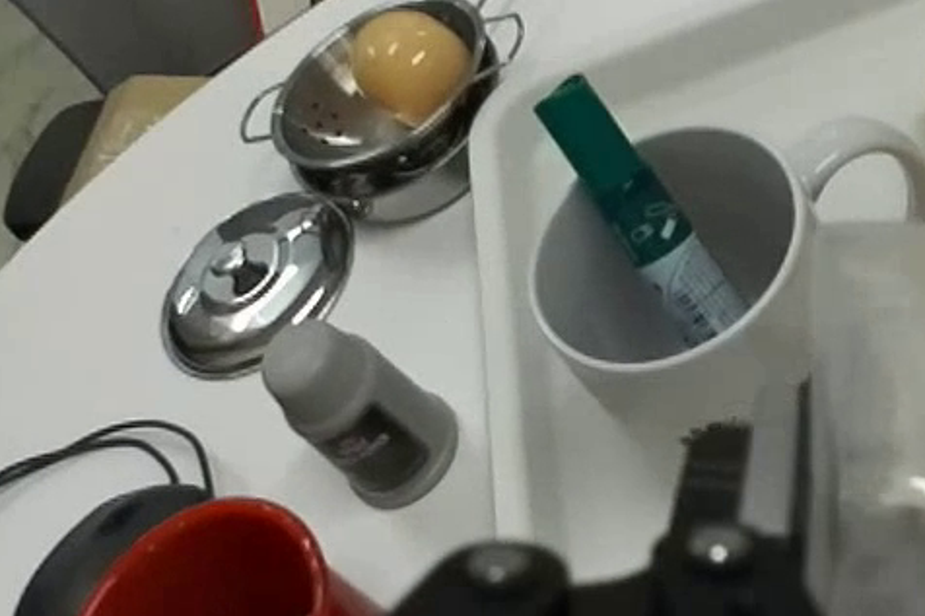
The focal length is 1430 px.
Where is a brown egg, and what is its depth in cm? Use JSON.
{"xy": [409, 53], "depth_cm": 60.2}
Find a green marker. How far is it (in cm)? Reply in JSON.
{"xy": [634, 203], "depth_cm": 41.5}
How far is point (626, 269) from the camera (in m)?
0.44
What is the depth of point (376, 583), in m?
0.52
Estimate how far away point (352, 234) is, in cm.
62.8
